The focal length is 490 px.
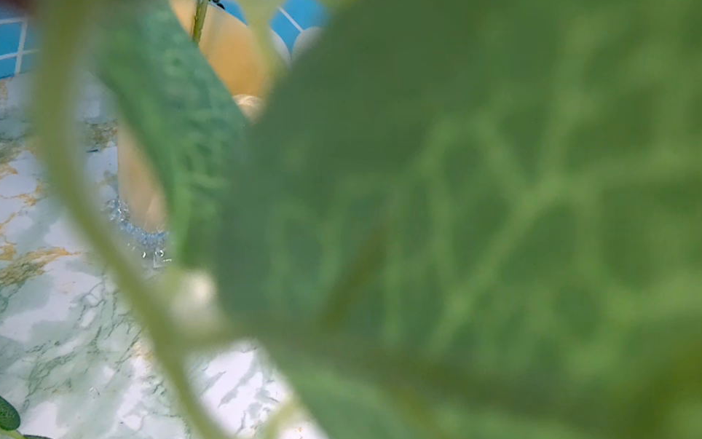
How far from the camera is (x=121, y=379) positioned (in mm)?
457

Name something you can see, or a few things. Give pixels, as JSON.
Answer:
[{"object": "close leaf", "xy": [682, 298]}]

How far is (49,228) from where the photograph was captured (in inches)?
20.45

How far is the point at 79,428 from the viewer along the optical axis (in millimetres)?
419

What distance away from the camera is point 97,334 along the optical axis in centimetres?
47.4

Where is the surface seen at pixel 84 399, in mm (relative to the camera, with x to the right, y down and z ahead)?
(-218, 142, 434)

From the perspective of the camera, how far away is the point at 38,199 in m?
0.54

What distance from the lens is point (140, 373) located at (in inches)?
18.43

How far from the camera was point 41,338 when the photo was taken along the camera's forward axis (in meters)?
0.45

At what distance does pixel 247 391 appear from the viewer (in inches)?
19.82
